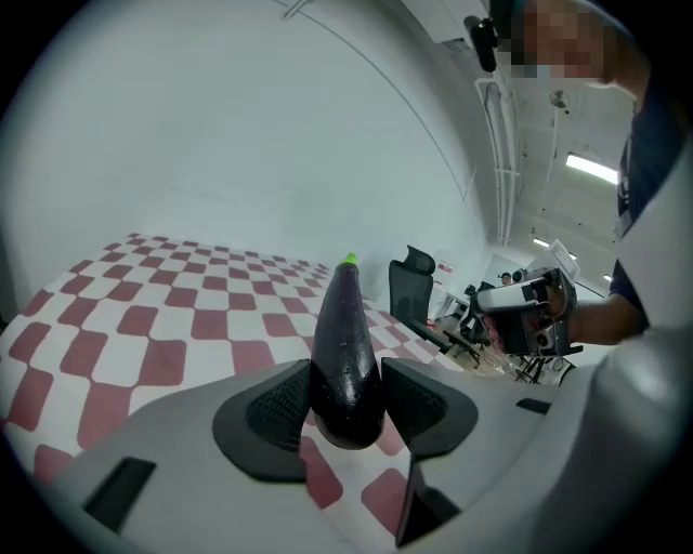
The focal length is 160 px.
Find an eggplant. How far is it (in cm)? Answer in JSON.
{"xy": [348, 400], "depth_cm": 8.5}
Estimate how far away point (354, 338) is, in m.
0.107
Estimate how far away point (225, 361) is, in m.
0.195
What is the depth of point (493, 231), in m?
3.632
